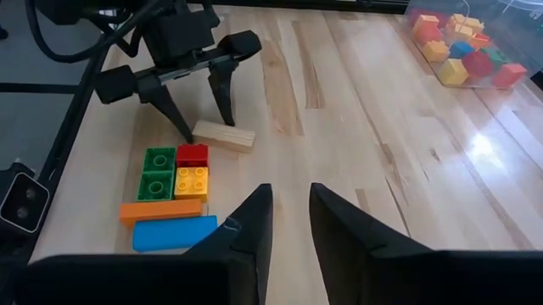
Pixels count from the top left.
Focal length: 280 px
Answer with one object name: which is farther from the gripper's fingertips, the plain wooden block seen at x=215, y=135 or the red cube seen at x=191, y=156? the plain wooden block
Is the green block seen at x=155, y=191 hovering to the left of the claw? True or false? true
The plain wooden block seen at x=215, y=135 remains still. In the picture, must the green block seen at x=155, y=191 travel down or up to get to it? up
